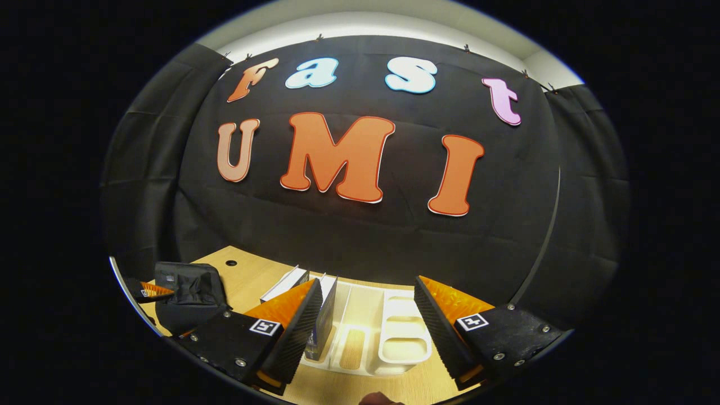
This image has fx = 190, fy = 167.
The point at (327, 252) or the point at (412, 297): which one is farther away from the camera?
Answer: the point at (327, 252)
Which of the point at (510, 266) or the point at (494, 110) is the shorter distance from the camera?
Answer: the point at (494, 110)
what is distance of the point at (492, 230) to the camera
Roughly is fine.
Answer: 52cm
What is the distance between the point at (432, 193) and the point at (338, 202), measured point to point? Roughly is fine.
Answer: 30cm
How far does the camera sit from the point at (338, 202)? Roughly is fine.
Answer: 58cm
